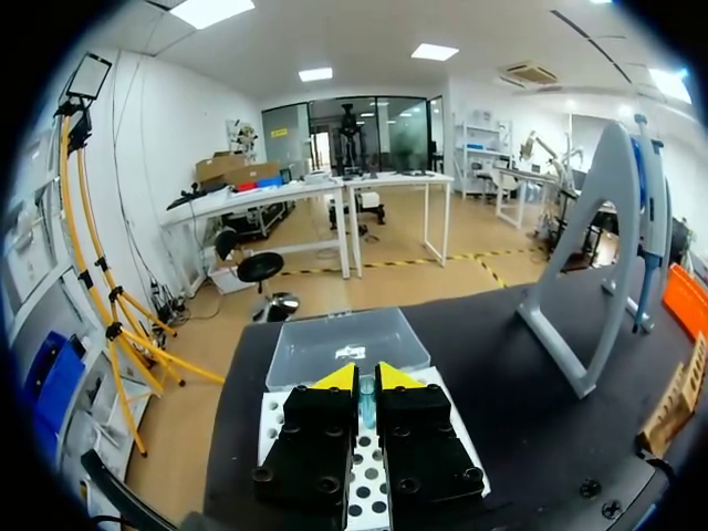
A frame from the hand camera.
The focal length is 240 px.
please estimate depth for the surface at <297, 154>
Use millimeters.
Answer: Maybe 4854 mm.
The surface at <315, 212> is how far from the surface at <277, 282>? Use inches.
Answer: Just about 78.3 in.
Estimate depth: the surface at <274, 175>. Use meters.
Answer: Approximately 2.786 m.
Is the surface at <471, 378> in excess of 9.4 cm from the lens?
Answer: Yes.
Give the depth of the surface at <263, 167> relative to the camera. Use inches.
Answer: 96.9 in or so.
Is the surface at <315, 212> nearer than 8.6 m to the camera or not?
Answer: Yes.
